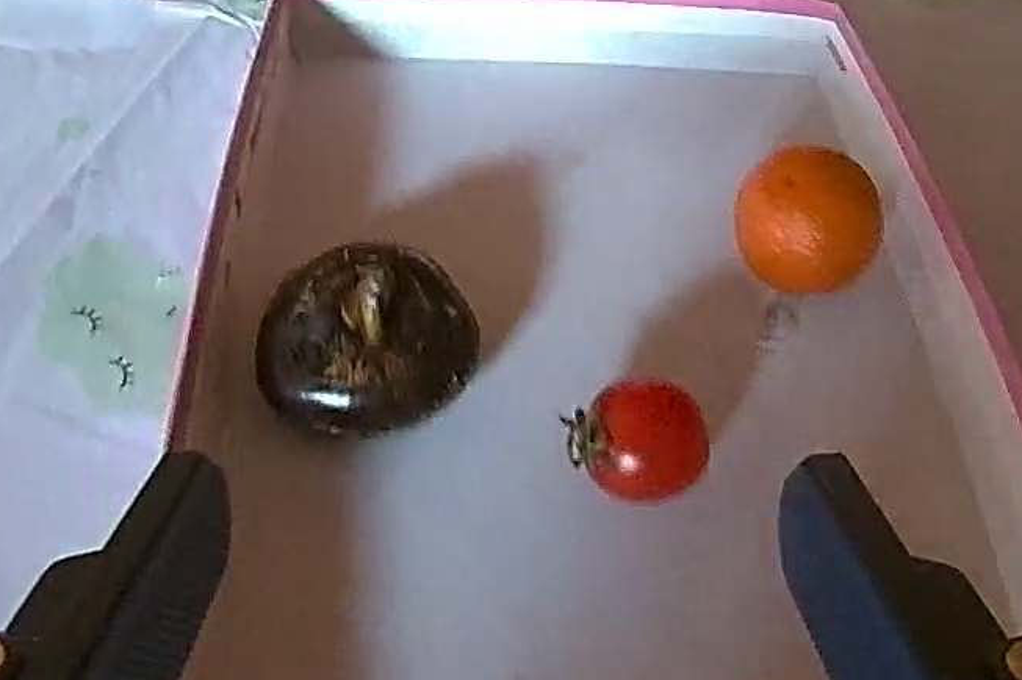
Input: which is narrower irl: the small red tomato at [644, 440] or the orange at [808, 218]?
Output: small red tomato
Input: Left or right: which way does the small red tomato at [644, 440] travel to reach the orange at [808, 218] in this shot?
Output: right
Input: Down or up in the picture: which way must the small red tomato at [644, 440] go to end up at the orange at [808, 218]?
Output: up
